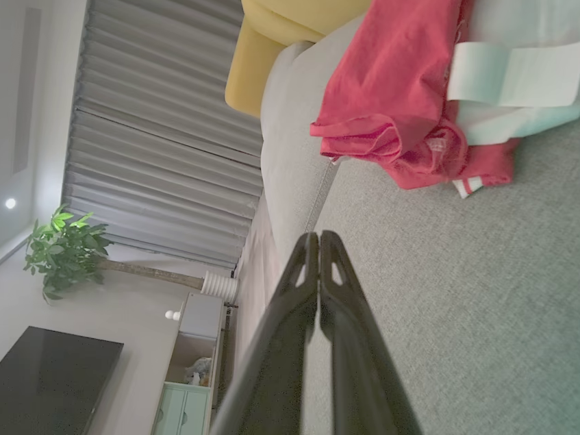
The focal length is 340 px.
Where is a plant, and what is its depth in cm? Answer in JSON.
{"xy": [61, 250], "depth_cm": 287.3}
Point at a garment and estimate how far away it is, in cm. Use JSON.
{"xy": [424, 78], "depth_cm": 16.6}
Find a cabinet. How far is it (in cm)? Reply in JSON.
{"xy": [191, 353], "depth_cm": 276.4}
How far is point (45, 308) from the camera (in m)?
2.771
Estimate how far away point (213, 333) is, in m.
2.791
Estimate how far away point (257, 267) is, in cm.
283.7
